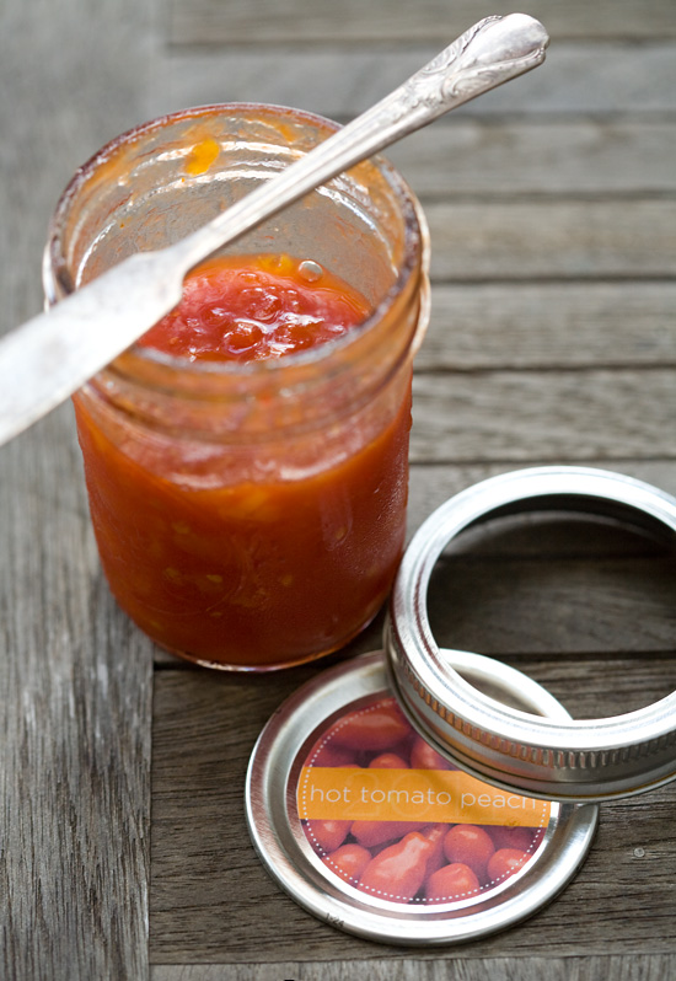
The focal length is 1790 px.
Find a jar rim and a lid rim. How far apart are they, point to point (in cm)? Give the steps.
Jar rim: at (235, 368), depth ≈ 31.1 cm
Lid rim: at (349, 900), depth ≈ 34.1 cm
Difference in the image plane ≈ 10.1 cm
Depth difference = 34.1 - 31.1 = 3.0 cm
Straight-line distance = sqrt(difference in the image plane^2 + depth difference^2) = sqrt(10.1^2 + 3.0^2) = 10.5 cm
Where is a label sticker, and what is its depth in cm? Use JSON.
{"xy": [409, 813], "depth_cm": 35.1}
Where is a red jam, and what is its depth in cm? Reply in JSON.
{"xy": [269, 518], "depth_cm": 33.5}
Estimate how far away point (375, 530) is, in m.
0.356
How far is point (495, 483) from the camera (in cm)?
39.2
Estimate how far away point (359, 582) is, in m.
0.362
